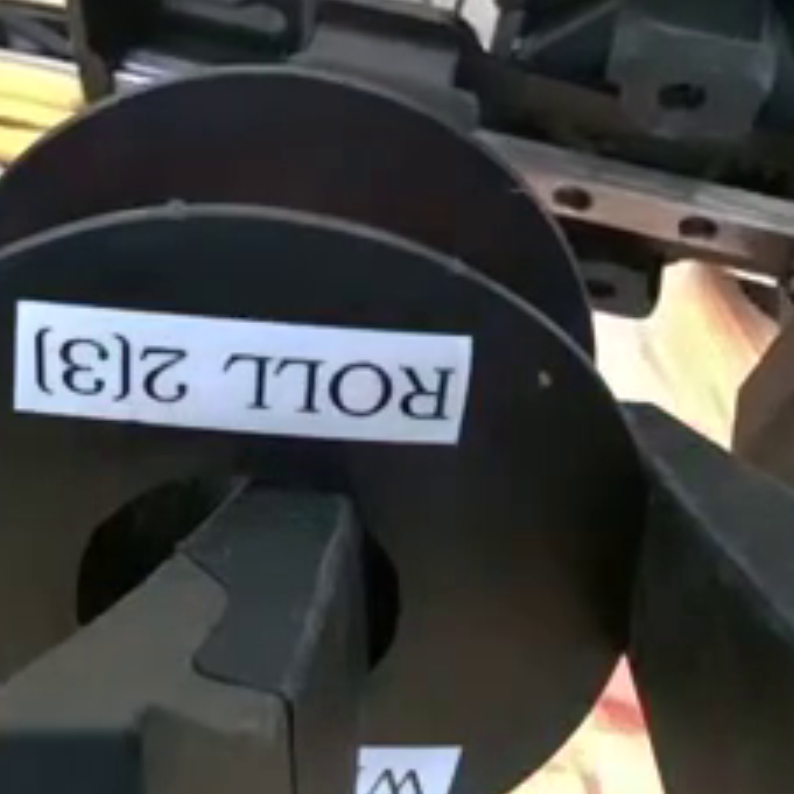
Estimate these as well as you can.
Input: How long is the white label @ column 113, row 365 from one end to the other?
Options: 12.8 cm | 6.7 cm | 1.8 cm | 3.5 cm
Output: 3.5 cm
